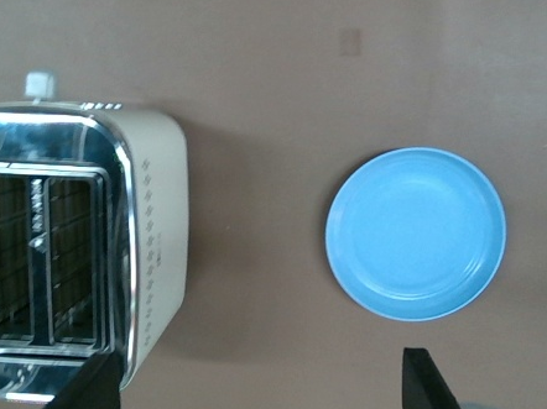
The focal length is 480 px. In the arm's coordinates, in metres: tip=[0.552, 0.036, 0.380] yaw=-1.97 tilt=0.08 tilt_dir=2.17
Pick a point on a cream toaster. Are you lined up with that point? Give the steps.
Cream toaster: at (68, 248)
Where the gripper would land: (300, 181)
Gap right in the picture: about -0.191 m
Gap up in the picture: about -0.028 m
Picture right, in the arm's axes = (cos(yaw), sin(yaw)) = (cos(-1.97), sin(-1.97)) = (-0.389, -0.921)
Picture up, in the arm's axes = (-sin(yaw), cos(yaw)) = (0.921, -0.389)
Move = gap right * picture right + gap up * picture up = -0.191 * (-0.389, -0.921) + (-0.028) * (0.921, -0.389) = (0.049, 0.187) m
Target = tip + move = (0.552, 0.036) + (0.049, 0.187) = (0.601, 0.223) m
Distance to move = sqrt(0.049^2 + 0.187^2) = 0.193 m
Lined up (within 0.02 m)? 0.193 >= 0.02, so no
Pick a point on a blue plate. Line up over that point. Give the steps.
Blue plate: at (417, 234)
Where the gripper would land: (300, 181)
Gap right in the picture: about 0.133 m
Gap up in the picture: about -0.062 m
Picture right, in the arm's axes = (cos(yaw), sin(yaw)) = (cos(-1.97), sin(-1.97)) = (-0.389, -0.921)
Picture up, in the arm's axes = (-sin(yaw), cos(yaw)) = (0.921, -0.389)
Move = gap right * picture right + gap up * picture up = 0.133 * (-0.389, -0.921) + (-0.062) * (0.921, -0.389) = (-0.109, -0.098) m
Target = tip + move = (0.552, 0.036) + (-0.109, -0.098) = (0.443, -0.062) m
Distance to move = sqrt((-0.109)^2 + (-0.098)^2) = 0.147 m
Lined up before the move (within 0.02 m)? 0.147 >= 0.02, so no
